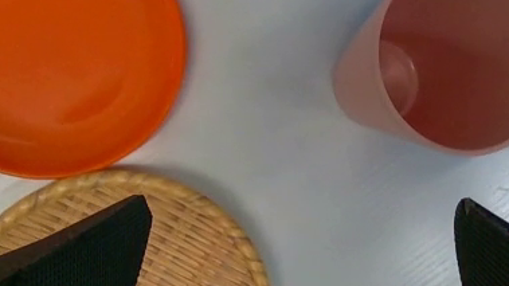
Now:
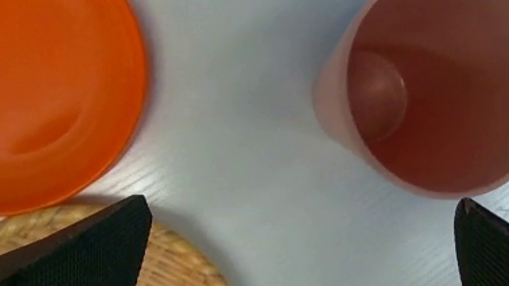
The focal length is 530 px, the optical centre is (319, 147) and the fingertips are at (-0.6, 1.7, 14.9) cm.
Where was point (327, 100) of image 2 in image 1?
[350, 81]
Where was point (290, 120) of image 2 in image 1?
[312, 102]
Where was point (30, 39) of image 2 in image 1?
[83, 20]
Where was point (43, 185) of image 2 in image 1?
[89, 152]
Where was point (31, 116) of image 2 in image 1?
[80, 89]
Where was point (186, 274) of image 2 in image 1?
[215, 237]
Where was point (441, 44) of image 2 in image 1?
[453, 29]
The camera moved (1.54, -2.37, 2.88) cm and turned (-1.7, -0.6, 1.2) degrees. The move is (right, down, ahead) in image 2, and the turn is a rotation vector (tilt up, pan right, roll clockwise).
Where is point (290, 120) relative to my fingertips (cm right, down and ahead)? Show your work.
In image 1: (312, 102)
Lens distortion: small
Without the rotation = (312, 102) rotated by (1.7, 0.6, -1.2) degrees = (316, 86)
Disparity in y = 86 - 120 = -34 px
Pixels from centre = 86 - 147 = -61 px
Depth = (focal length * move down - pixels from centre * move ahead) / disparity = (530 * (-2.37) - (-61) * 2.88) / (-34) = (-1256.1 - (-175.68)) / (-34) = -1080.42 / (-34) = 31.8 cm
Right of the camera = (x - centre x) * depth / focal length = (290 - 319) * 31.8 / 530 = -1.7 cm
Down from the camera = (y - centre y) * depth / focal length = (120 - 147) * 31.8 / 530 = -1.6 cm
Offset = (right, down, depth) - fingertips = (-1.7, -1.6, 31.8) - (-0.6, 1.7, 14.9) = (-1.1, -3.3, 16.9) cm
Between the fingers? no
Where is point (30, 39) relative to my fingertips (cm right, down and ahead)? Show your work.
In image 1: (83, 20)
Lens distortion: small
Without the rotation = (83, 20) rotated by (1.7, 0.6, -1.2) degrees = (85, 9)
Disparity in x = 85 - 30 = 55 px
Pixels from centre = 85 - 319 = -234 px
Depth = (focal length * move right - pixels from centre * move ahead) / disparity = (530 * 1.54 - (-234) * 2.88) / 55 = (816.2 - (-673.92)) / 55 = 1490.12 / 55 = 27.1 cm
Right of the camera ≈ -15.0 cm
Down from the camera ≈ -5.6 cm
Offset = (right, down, depth) - fingertips = (-15.0, -5.6, 27.1) - (-0.6, 1.7, 14.9) = (-14.4, -7.3, 12.2) cm
Between the fingers? no
